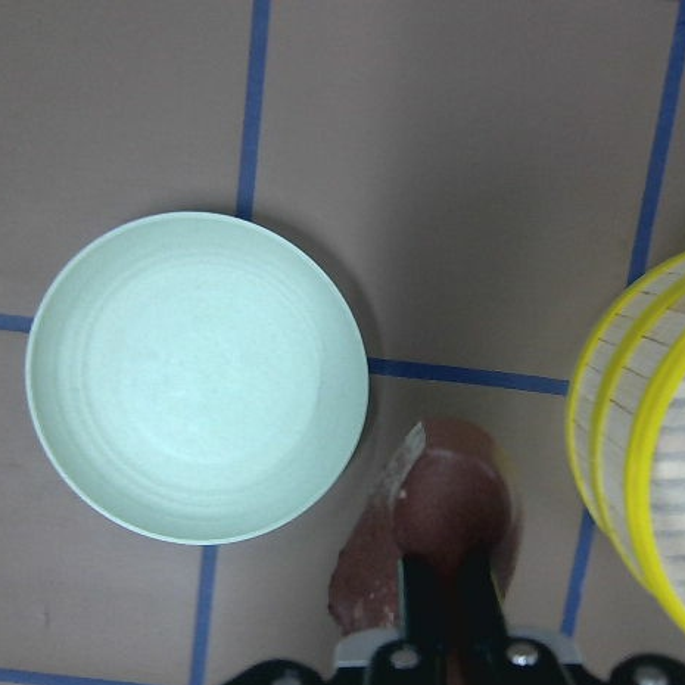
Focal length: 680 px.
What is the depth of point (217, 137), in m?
0.41
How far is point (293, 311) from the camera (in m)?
0.42
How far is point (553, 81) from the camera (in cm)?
40.2
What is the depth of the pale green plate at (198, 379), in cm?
40.0
